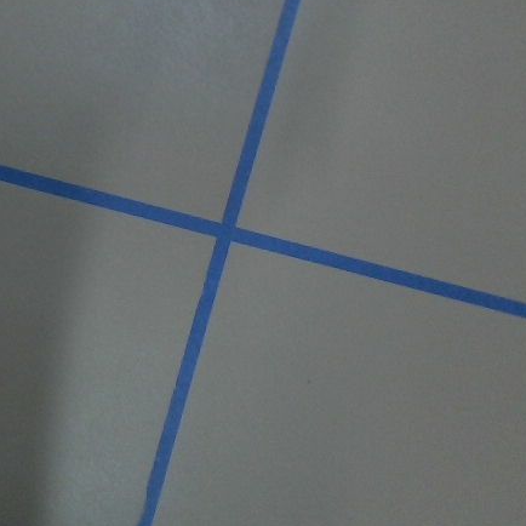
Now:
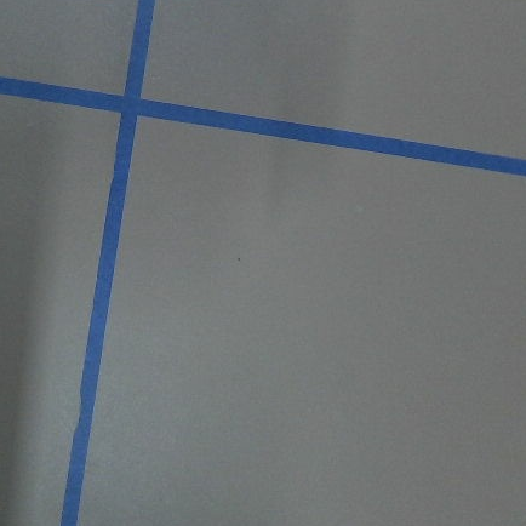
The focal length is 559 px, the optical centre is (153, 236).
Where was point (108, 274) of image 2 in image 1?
[187, 384]
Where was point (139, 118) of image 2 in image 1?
[232, 243]
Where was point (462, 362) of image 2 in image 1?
[504, 499]
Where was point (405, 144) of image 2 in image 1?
[471, 293]
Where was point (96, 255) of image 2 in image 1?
[178, 365]
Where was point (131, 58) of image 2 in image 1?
[231, 189]
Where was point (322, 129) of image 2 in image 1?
[398, 271]
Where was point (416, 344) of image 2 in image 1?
[463, 478]
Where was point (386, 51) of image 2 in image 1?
[462, 207]
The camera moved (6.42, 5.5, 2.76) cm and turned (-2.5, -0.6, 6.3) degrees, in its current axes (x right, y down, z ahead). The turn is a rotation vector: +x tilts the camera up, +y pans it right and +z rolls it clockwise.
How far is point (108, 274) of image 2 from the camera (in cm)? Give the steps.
Same point in image 1: (187, 384)
Lens distortion: small
Corrected for the turn = (187, 384) rotated by (2.5, 0.6, -6.3) degrees = (207, 353)
Parallax in x = 207 − 108 = 99 px
Pixels from centre = 207 − 153 = 54 px
Depth = (focal length × move right − pixels from centre × move ahead) / parallax = (559 × 6.42 − 54 × 2.76) / 99 = (3588.78 − 149.04) / 99 = 3439.74 / 99 = 34.7 cm
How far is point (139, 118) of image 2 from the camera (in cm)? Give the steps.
Same point in image 1: (232, 243)
Lens distortion: small
Corrected for the turn = (232, 243) rotated by (2.5, 0.6, -6.3) degrees = (237, 210)
Parallax in x = 237 − 139 = 98 px
Pixels from centre = 237 − 153 = 84 px
Depth = (focal length × move right − pixels from centre × move ahead) / parallax = (559 × 6.42 − 84 × 2.76) / 98 = (3588.78 − 231.84) / 98 = 3356.94 / 98 = 34.3 cm
